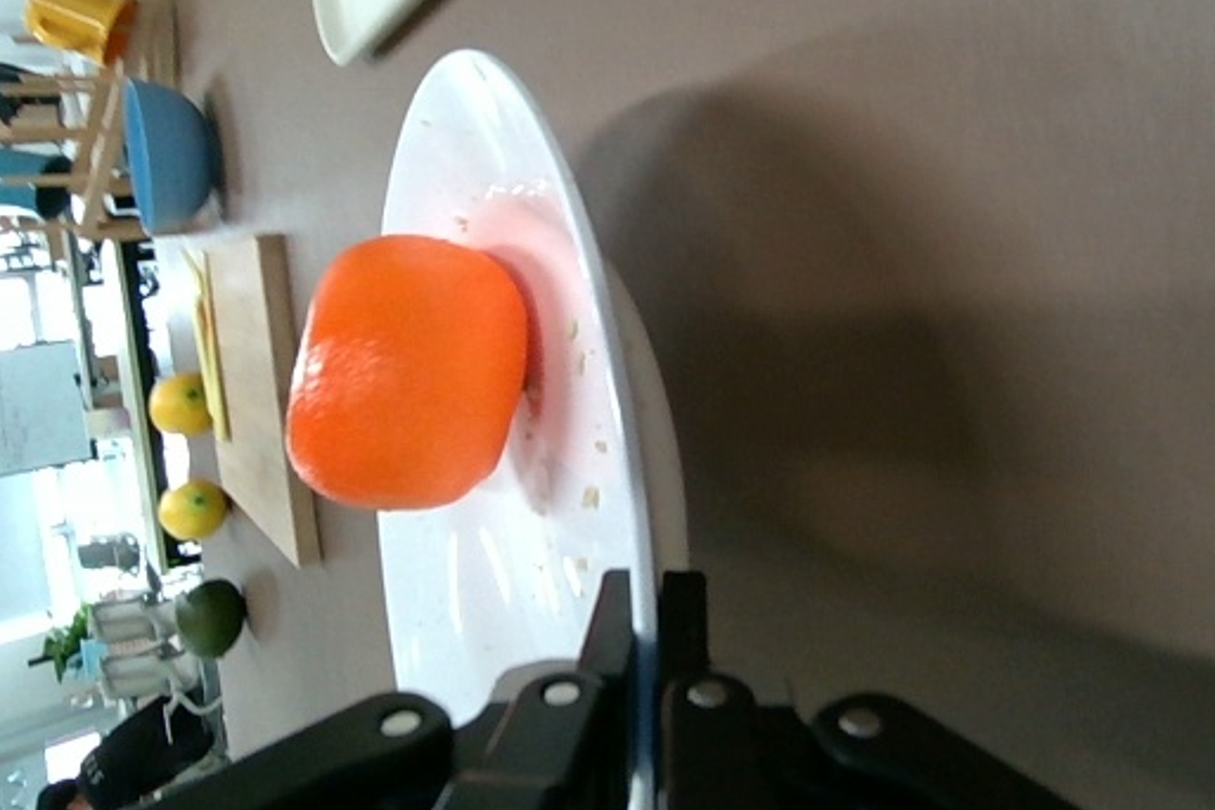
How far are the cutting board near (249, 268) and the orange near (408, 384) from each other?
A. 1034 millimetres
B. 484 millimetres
B
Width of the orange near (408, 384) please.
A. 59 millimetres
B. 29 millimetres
A
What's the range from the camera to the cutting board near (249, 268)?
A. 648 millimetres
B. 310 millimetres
A
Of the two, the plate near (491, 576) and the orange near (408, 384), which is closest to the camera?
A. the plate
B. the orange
B
